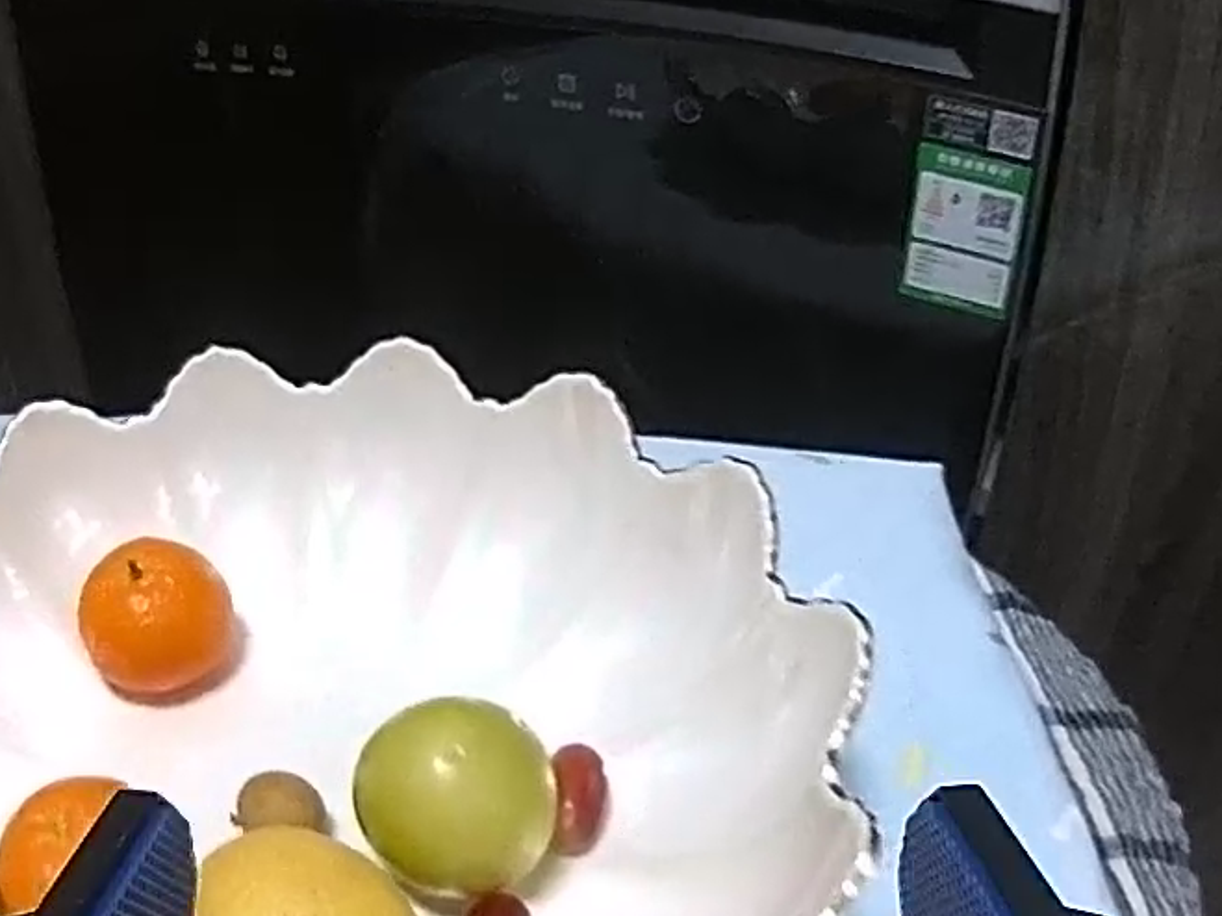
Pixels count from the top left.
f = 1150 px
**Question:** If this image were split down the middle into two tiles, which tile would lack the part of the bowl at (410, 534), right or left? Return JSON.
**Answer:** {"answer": "right"}

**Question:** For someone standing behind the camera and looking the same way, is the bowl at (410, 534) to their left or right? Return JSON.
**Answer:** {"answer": "left"}

